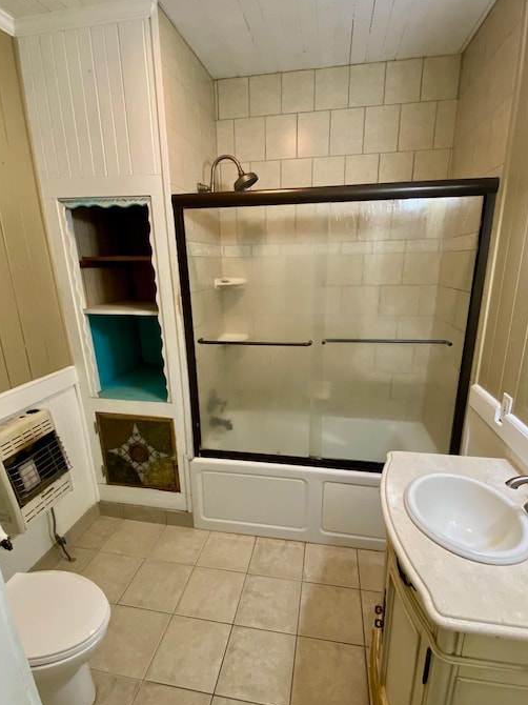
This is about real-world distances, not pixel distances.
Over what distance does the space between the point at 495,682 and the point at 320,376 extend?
1663 mm

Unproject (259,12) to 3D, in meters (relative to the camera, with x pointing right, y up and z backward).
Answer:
(-0.02, 1.49, -1.72)

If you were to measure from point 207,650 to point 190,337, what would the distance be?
4.67 feet

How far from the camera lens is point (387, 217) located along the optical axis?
2.23 metres

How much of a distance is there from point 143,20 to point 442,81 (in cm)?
160

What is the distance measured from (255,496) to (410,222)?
5.97 feet

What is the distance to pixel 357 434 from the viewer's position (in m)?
2.32

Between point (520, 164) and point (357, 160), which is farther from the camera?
point (357, 160)

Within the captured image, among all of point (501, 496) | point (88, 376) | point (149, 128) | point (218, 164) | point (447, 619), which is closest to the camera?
point (447, 619)

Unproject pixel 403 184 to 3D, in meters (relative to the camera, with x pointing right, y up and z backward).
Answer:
(0.60, 0.71, -1.63)

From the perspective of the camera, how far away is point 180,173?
1.91m

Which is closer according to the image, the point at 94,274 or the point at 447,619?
the point at 447,619

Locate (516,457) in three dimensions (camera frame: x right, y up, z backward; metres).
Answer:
(0.89, -0.38, -1.29)

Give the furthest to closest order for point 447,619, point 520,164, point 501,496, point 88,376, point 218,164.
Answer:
point 218,164
point 88,376
point 520,164
point 501,496
point 447,619

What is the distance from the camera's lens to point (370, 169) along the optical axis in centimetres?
235

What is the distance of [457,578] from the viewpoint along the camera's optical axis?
81 cm

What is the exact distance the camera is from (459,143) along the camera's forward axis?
2136 millimetres

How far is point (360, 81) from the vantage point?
2.24 m

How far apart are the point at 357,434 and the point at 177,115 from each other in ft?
6.61

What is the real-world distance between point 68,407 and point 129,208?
1282 millimetres

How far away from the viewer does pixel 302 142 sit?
2380 mm

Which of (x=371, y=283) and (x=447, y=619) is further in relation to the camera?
(x=371, y=283)

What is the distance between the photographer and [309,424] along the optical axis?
7.58 ft
